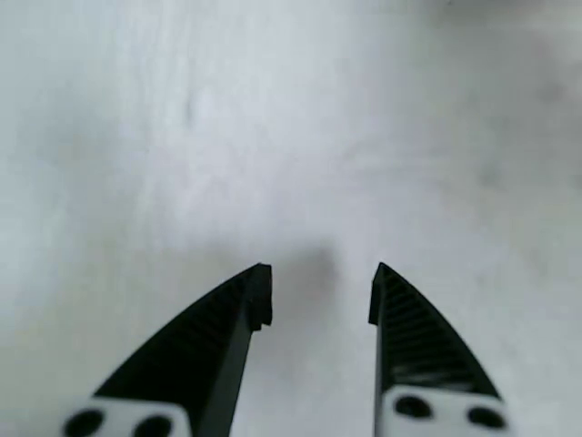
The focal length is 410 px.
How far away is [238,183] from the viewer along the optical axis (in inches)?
6.30

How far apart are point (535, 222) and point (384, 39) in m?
0.088

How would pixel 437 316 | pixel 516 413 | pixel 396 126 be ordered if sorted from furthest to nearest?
pixel 396 126 > pixel 516 413 > pixel 437 316

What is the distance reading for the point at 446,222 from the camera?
146mm

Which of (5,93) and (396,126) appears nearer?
(396,126)

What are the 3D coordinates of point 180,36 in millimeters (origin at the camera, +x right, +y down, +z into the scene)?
(-48, -78, 177)

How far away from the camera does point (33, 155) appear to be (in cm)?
17.6

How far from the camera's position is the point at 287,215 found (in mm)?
155

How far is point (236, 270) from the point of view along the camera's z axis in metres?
0.154

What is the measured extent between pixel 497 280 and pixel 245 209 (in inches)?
3.66

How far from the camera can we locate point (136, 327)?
15.5 centimetres

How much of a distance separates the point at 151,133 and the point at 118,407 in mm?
121

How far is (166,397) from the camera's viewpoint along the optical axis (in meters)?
0.080

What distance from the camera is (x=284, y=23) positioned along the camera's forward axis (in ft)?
0.559

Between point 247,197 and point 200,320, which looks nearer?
point 200,320

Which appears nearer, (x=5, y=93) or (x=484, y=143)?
(x=484, y=143)

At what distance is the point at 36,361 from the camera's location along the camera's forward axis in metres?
0.159

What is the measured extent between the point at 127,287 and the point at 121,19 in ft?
0.387

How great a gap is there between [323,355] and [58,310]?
0.343ft

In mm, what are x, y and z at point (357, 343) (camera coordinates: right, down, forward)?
(23, 43, 142)

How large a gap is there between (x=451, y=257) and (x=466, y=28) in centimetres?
8.8

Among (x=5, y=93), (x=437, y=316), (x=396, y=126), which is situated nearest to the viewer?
(x=437, y=316)

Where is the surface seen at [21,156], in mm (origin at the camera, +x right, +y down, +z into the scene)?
(-116, -27, 177)
